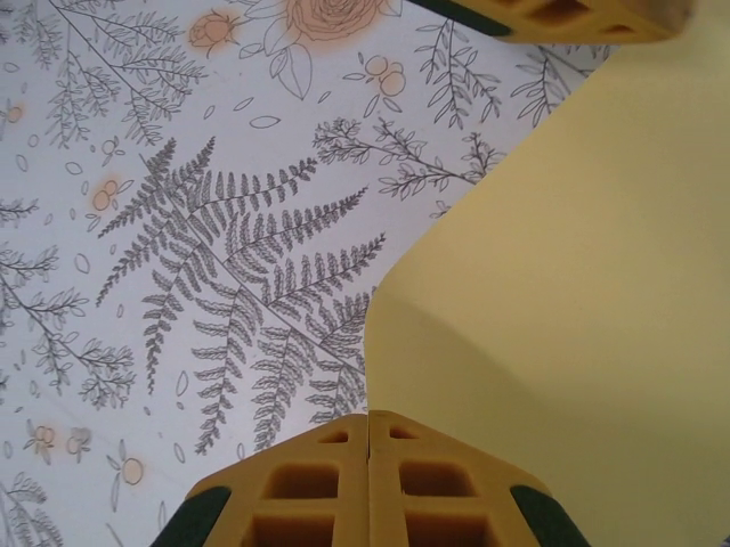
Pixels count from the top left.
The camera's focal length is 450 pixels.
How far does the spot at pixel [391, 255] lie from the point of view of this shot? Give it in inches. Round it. Approximately 6 in
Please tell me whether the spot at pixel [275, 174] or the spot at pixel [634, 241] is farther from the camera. The spot at pixel [275, 174]
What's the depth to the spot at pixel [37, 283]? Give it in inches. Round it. Approximately 7 in
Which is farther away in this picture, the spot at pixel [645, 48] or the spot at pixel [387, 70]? The spot at pixel [387, 70]
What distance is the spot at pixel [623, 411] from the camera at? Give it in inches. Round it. Approximately 4 in
